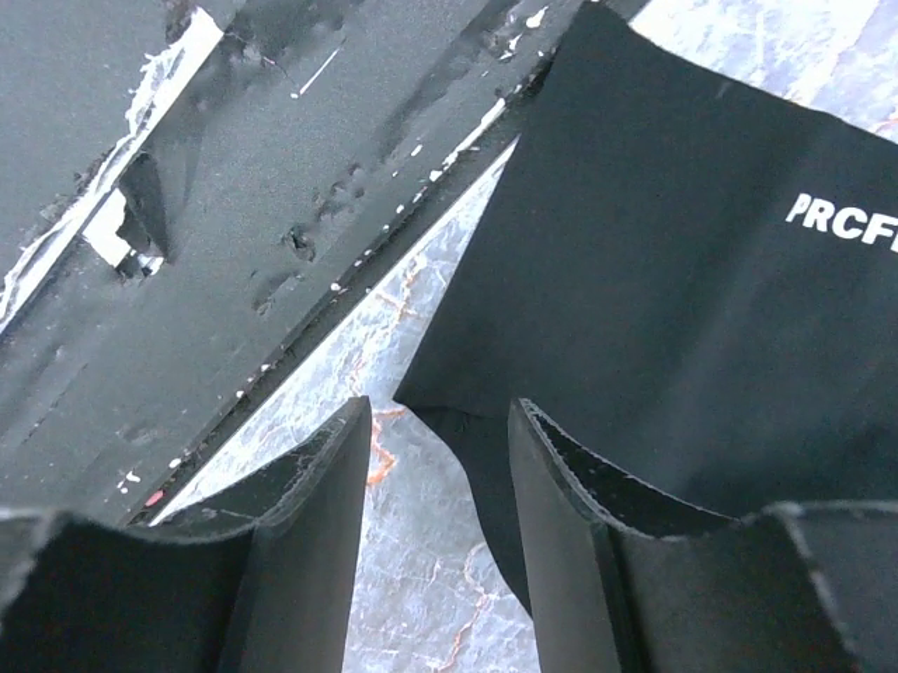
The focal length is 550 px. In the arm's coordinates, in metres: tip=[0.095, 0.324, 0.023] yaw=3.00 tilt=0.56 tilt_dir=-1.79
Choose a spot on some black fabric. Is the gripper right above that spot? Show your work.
Black fabric: at (637, 290)
Spot straight below the gripper: (437, 393)
Error right in the image ~ 0.057 m
Error up in the image ~ 0.030 m
Image right, in the arm's axes = (cos(yaw), sin(yaw)) = (cos(3.00), sin(3.00)) = (-0.990, 0.141)
Image up, in the arm's axes = (-sin(yaw), cos(yaw)) = (-0.141, -0.990)
Move = error right * image right + error up * image up = 0.057 * (-0.990, 0.141) + 0.030 * (-0.141, -0.990) = (-0.061, -0.022) m
Target = tip + move = (0.095, 0.324) + (-0.061, -0.022) = (0.034, 0.302) m
Distance to move = sqrt((-0.061)**2 + (-0.022)**2) = 0.065 m
Lined up (within 0.02 m)? 0.065 >= 0.02, so no
